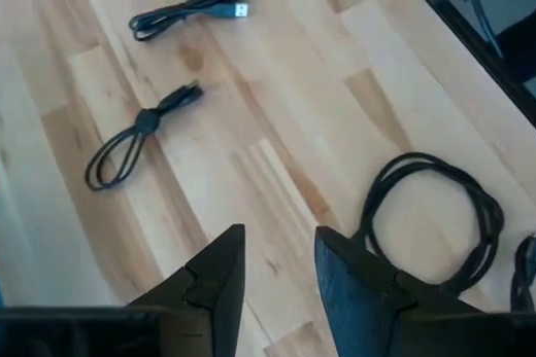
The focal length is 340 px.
Q1. Relative to the gripper, is the round coil at (434,220) on the left? True or false?
A1. false

Q2. What is the remaining forward travel for the fingers to reach the round coil at (434,220)? In m, please. Reply in plain English.
A2. The along-axis distance from the fingertips to the round coil at (434,220) works out to 0.164 m.

